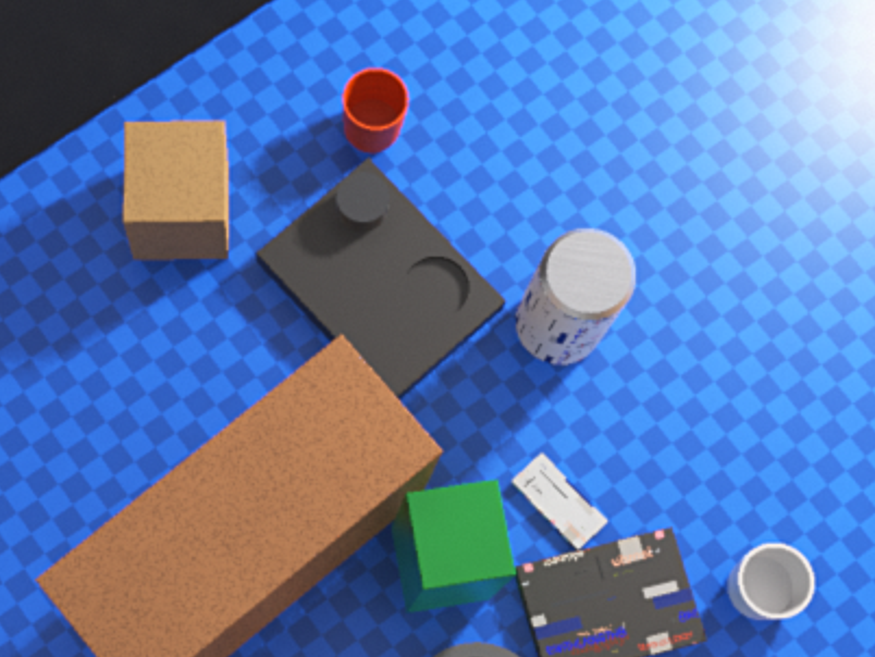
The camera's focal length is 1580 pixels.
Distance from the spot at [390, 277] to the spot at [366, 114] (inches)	5.5
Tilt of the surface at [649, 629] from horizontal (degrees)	0
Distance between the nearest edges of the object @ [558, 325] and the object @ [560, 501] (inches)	2.8
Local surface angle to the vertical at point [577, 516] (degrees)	90
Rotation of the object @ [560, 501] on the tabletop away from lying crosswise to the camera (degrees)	46
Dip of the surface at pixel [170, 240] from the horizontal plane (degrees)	90
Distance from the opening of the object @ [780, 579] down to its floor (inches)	1.3
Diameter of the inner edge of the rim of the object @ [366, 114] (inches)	1.8
